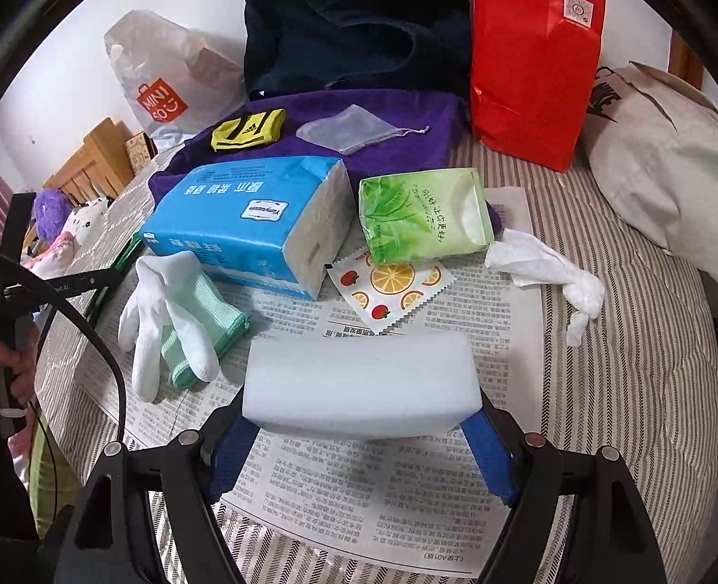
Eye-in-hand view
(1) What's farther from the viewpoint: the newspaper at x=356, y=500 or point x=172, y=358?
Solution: Of the newspaper at x=356, y=500 and point x=172, y=358, the more remote from the camera is point x=172, y=358.
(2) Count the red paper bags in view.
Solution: one
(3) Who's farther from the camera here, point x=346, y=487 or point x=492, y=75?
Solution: Between point x=346, y=487 and point x=492, y=75, the more distant from the lens is point x=492, y=75.
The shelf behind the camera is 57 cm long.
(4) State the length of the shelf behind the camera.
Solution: 57 cm
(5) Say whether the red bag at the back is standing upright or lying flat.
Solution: standing upright
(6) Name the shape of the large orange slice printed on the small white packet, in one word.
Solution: round
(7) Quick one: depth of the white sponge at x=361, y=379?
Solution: The white sponge at x=361, y=379 has a depth from the camera of 9.3 centimetres.
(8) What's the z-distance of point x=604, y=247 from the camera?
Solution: Point x=604, y=247 has a depth from the camera of 17.3 centimetres.
